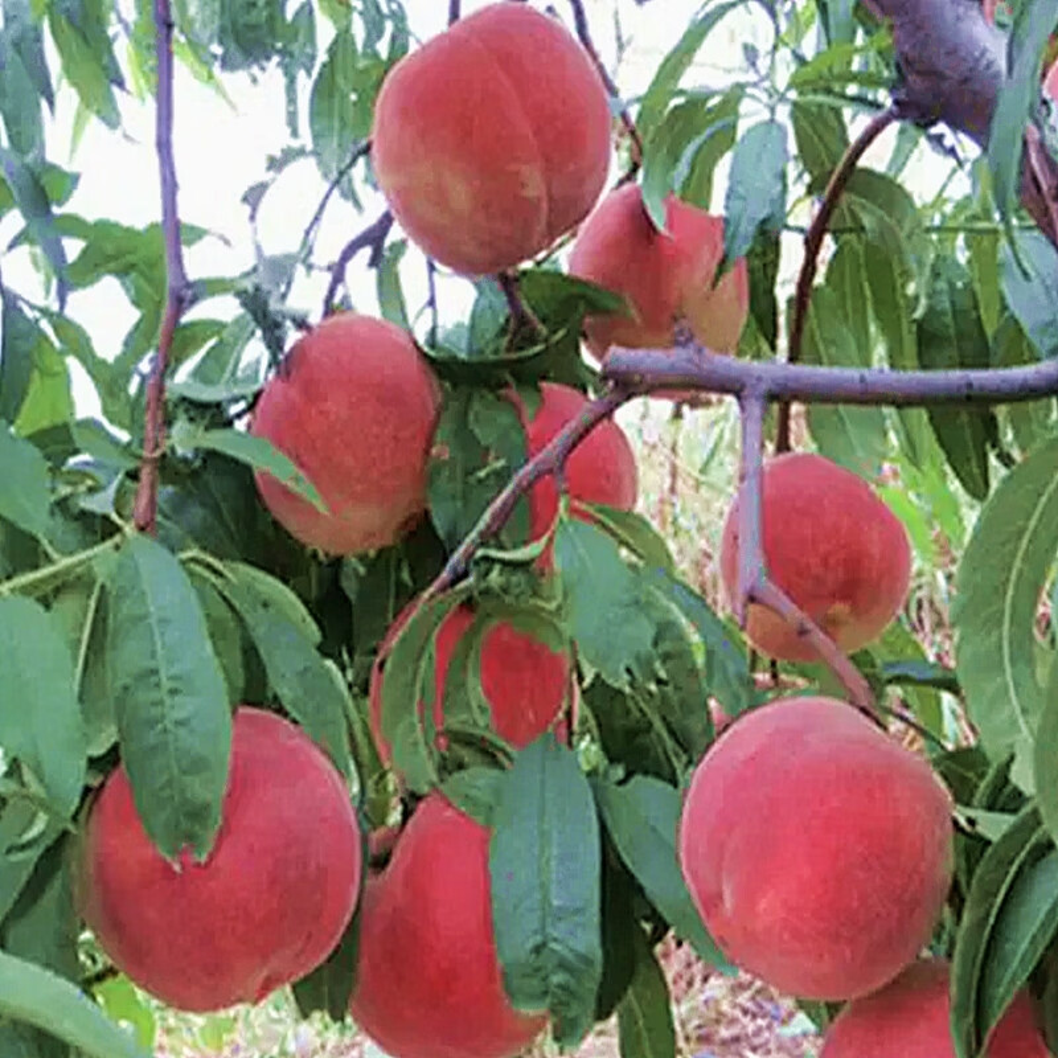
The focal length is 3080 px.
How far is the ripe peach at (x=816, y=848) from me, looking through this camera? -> Depth: 80.0 cm.
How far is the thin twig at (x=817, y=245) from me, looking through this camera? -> Depth: 105.3 cm.
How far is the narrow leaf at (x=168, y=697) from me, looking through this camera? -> Depth: 80.7 cm.
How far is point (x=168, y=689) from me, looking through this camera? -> Depth: 80.7 cm.
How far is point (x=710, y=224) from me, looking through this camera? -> Depth: 113.9 cm.
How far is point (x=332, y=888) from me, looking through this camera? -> Depth: 84.4 cm.
